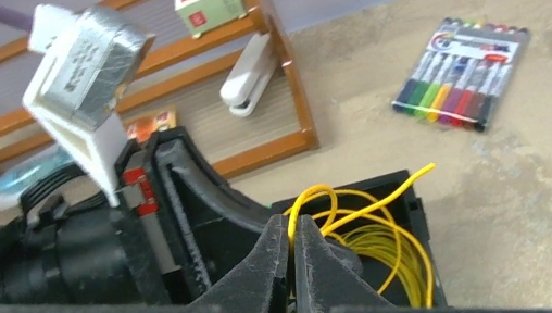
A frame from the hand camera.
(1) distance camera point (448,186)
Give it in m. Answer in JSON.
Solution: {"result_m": 0.446}
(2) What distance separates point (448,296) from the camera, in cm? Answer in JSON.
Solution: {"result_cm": 39.1}
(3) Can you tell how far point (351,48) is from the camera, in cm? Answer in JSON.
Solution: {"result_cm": 59.3}
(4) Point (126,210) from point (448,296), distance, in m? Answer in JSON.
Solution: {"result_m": 0.303}
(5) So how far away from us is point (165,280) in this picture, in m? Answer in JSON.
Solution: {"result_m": 0.207}
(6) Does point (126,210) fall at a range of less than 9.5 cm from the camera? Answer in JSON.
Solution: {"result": false}
